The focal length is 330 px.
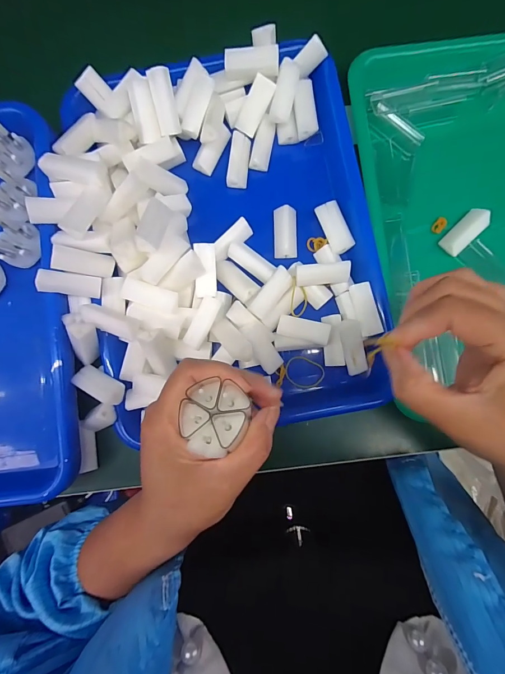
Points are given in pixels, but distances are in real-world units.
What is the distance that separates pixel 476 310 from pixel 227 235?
20.4cm

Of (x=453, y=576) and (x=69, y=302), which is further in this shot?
(x=69, y=302)

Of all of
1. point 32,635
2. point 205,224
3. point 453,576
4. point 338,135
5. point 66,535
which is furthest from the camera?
point 205,224

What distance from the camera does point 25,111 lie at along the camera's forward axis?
0.897 feet

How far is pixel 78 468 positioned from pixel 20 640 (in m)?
0.11

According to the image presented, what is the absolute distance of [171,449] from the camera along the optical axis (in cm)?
18.1

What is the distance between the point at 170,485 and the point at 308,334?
6.39 inches

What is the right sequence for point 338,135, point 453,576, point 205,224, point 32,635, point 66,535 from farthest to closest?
point 205,224 → point 338,135 → point 66,535 → point 32,635 → point 453,576

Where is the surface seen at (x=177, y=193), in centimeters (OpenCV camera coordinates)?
(-6.8, -13.0, 29.7)

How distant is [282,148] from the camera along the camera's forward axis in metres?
0.32

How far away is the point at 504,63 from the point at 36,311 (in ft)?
1.66

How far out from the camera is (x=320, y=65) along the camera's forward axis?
0.29 meters

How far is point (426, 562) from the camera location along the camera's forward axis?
0.20 m

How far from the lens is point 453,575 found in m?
0.19

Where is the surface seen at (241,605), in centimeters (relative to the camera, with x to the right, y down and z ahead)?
(-0.7, 16.7, 20.4)

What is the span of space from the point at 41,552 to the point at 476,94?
55.4cm

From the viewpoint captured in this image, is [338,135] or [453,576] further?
[338,135]

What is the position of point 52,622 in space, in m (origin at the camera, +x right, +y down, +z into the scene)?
(-0.133, 0.191, 0.219)

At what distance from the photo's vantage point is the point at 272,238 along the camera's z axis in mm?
310

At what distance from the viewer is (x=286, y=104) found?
29.0cm

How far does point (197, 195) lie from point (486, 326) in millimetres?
267

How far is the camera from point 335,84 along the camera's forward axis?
29.5 cm

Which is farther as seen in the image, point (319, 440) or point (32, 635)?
point (319, 440)
